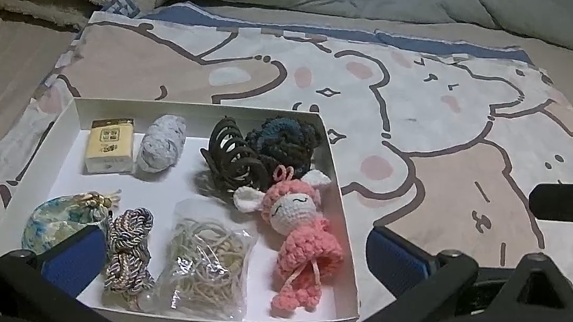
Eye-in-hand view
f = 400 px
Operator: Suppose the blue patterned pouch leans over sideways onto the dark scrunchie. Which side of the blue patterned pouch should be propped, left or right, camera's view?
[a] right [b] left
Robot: a
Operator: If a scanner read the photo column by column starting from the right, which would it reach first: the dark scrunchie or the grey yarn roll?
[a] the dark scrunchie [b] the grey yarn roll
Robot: a
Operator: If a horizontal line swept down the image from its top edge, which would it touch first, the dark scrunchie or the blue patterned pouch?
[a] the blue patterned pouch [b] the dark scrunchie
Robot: b
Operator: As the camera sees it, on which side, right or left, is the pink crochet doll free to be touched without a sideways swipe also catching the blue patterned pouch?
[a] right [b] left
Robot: a
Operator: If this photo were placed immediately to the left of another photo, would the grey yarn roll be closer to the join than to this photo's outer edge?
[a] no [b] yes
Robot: a
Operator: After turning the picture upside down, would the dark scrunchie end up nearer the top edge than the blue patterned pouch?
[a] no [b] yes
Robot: a
